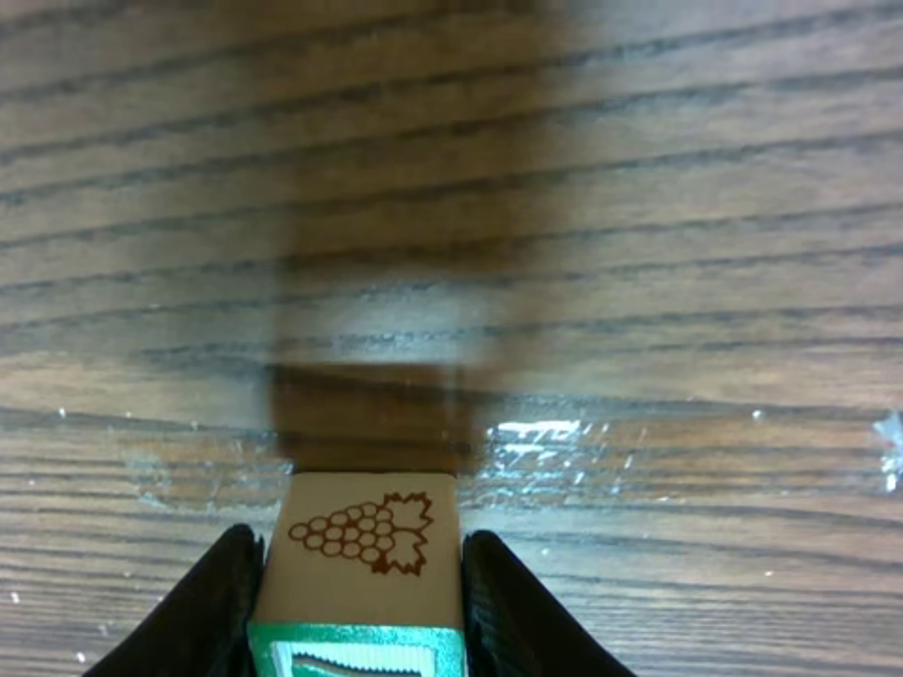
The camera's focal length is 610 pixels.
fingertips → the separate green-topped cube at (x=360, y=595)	1.1 centimetres
